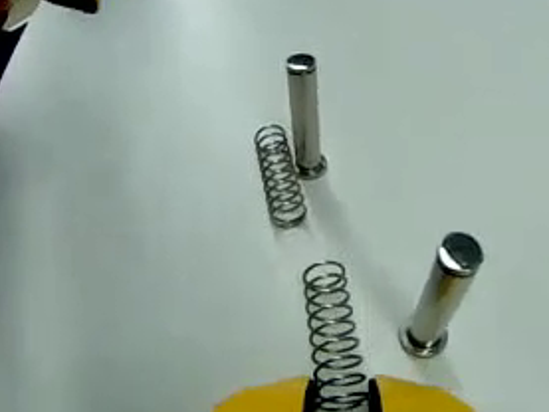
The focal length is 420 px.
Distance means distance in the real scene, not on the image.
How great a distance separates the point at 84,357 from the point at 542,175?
22.0 cm

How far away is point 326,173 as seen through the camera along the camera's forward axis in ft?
0.625

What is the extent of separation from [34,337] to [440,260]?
16.2 centimetres

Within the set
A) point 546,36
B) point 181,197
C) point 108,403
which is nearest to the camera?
point 108,403

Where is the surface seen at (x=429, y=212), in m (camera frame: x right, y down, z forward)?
(0.065, 0.003, 0.169)

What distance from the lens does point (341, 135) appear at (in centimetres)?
20.6

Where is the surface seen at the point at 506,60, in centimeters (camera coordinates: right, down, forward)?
(15.4, -9.8, 23.8)

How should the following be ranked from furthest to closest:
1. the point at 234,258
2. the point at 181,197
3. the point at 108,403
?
the point at 181,197 > the point at 234,258 > the point at 108,403

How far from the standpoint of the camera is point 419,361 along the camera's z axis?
130 millimetres

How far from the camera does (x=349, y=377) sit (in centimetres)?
13.1

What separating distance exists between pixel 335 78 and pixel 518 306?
0.538 feet

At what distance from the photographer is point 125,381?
0.139 m

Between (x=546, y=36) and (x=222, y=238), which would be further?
(x=546, y=36)

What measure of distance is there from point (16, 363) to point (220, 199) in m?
0.121

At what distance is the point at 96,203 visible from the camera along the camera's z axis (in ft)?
0.645

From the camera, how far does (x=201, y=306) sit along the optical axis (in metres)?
0.156

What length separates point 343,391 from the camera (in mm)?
128

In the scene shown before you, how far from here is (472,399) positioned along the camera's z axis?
4.66 inches

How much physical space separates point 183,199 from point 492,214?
0.139m

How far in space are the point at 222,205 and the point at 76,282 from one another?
0.248ft

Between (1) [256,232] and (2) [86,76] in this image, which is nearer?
(1) [256,232]

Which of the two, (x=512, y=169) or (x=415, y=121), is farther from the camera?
(x=415, y=121)

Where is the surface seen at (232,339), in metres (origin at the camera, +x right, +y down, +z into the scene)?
(-0.016, 0.048, 0.146)
